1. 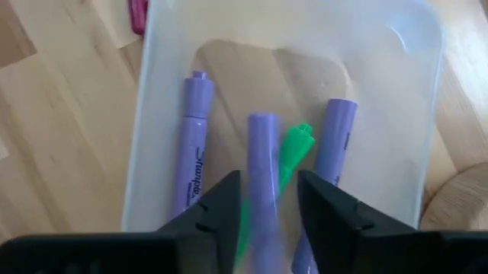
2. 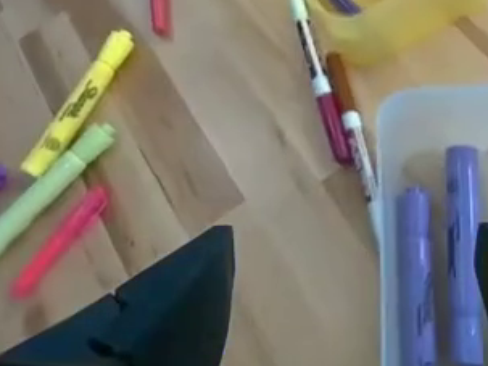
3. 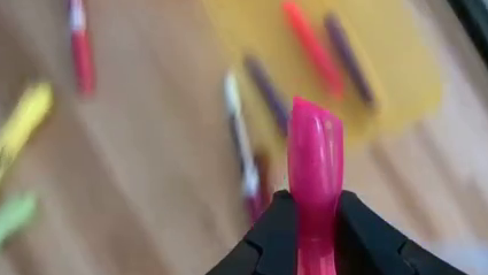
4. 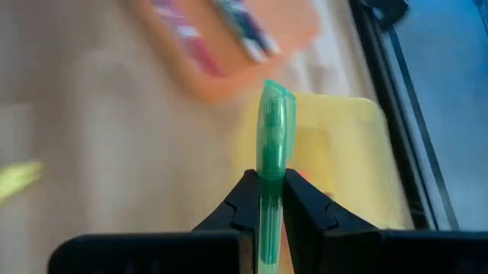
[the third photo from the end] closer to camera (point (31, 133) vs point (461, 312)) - Point (461, 312).
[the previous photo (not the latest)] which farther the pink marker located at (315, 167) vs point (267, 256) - The pink marker located at (315, 167).
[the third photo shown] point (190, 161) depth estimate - 0.278 metres.
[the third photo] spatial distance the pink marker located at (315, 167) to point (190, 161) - 0.190 metres.
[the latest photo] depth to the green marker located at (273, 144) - 0.091 metres.
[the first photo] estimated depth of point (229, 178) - 0.094 metres.
